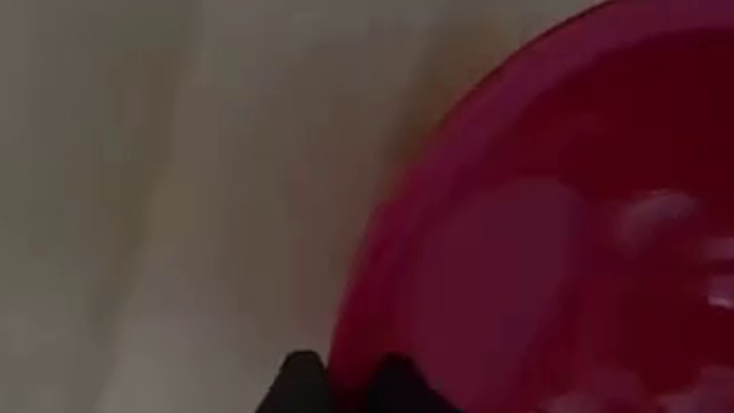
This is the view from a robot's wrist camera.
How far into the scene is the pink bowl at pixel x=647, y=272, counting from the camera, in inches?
About 5.9 in.
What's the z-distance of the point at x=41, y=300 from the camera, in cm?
About 14.3 cm.
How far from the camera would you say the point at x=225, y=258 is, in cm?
About 15.4 cm.
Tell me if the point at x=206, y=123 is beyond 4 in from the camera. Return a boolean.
True
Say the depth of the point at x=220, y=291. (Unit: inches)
About 6.1 in.
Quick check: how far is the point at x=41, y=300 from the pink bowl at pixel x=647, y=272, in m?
About 0.117 m.
